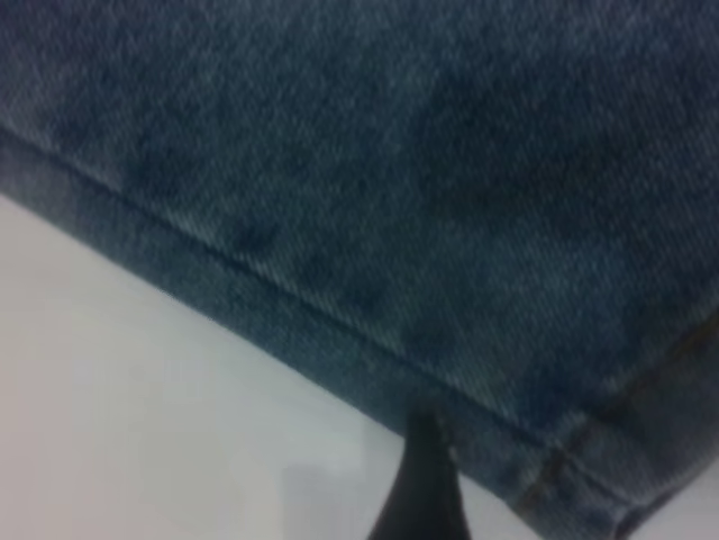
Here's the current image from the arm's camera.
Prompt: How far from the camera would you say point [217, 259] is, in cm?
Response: 12.6 centimetres, roughly.

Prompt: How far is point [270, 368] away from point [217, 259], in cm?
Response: Approximately 2.6 centimetres.

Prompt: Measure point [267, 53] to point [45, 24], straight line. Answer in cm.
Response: Close to 4.2 centimetres.

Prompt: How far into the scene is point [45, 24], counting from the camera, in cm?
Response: It's 12.5 centimetres away.

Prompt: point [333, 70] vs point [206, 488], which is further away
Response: Point [206, 488] is more distant.

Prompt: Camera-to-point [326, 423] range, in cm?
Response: Looks like 13.9 centimetres.

